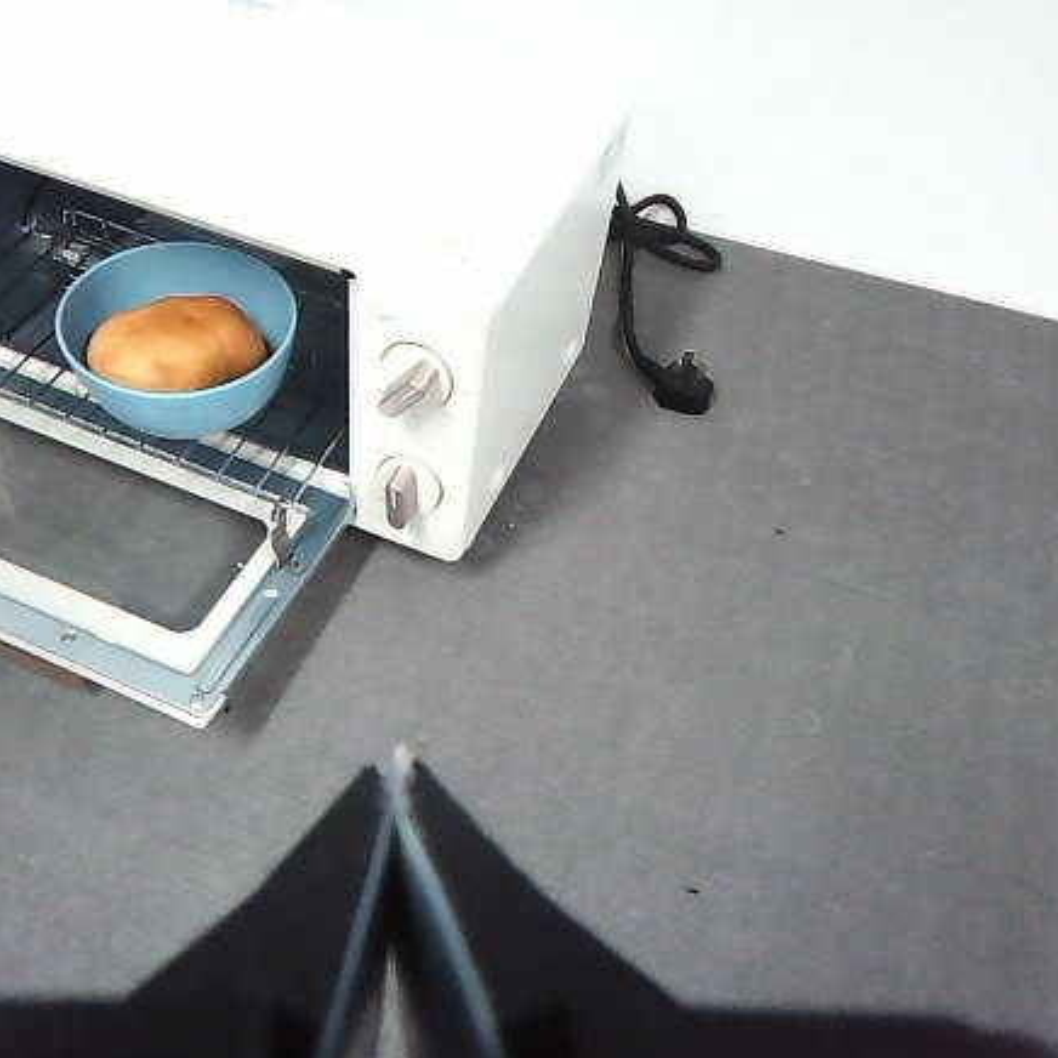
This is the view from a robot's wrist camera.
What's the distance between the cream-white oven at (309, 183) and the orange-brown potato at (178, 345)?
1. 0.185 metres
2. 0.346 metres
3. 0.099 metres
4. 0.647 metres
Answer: 3. 0.099 metres
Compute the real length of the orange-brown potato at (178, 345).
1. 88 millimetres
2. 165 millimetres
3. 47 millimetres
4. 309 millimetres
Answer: 1. 88 millimetres
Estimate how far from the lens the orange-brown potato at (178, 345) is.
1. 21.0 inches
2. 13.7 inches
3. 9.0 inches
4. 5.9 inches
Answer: 1. 21.0 inches
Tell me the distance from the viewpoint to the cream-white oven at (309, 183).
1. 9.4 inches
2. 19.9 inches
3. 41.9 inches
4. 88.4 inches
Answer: 2. 19.9 inches
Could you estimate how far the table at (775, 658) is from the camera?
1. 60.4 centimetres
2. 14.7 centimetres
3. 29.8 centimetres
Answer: 1. 60.4 centimetres
